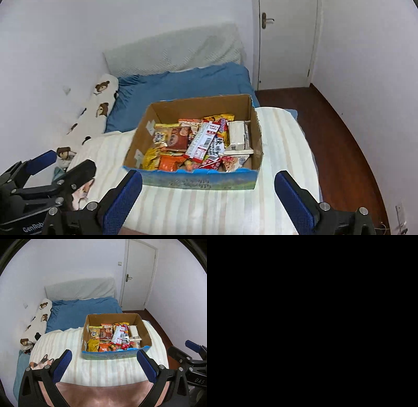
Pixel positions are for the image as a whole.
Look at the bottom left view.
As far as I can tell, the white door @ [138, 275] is 1436 mm from the camera.
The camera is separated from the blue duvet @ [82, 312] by 1234 mm.
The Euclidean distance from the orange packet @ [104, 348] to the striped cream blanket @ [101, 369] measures 108 mm.
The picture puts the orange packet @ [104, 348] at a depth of 385 mm.
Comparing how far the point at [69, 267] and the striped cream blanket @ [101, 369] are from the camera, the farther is the point at [69, 267].
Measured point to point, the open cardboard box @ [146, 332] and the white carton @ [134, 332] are 75 mm apart.
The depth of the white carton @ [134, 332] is 443 mm.
